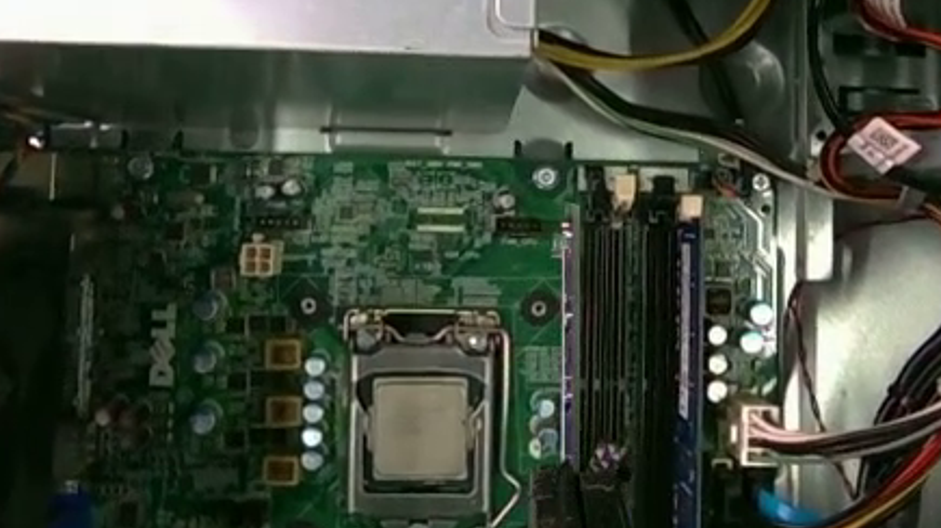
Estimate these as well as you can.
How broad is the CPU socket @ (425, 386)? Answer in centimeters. The CPU socket @ (425, 386): about 4.7 centimetres.
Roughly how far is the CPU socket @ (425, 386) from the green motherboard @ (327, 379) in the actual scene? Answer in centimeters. 3.2 centimetres
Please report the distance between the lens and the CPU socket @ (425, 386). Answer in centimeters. Close to 27.5 centimetres.
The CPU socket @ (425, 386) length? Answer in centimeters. That's around 6.7 centimetres.
